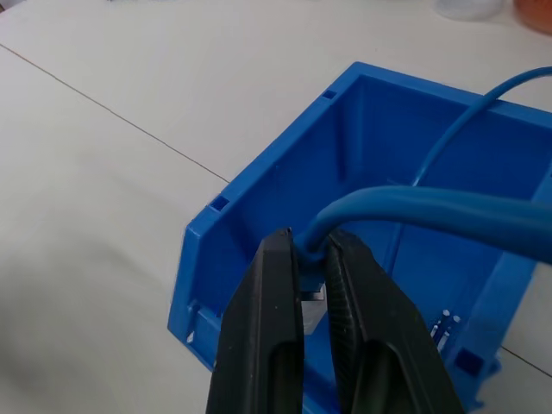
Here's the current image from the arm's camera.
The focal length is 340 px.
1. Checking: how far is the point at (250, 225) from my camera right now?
174 millimeters
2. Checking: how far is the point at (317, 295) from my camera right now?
98 millimeters
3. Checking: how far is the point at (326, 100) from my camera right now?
191 millimeters
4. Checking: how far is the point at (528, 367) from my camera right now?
173 millimeters
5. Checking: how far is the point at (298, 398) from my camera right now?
62 millimeters
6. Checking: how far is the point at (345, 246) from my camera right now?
80 millimeters
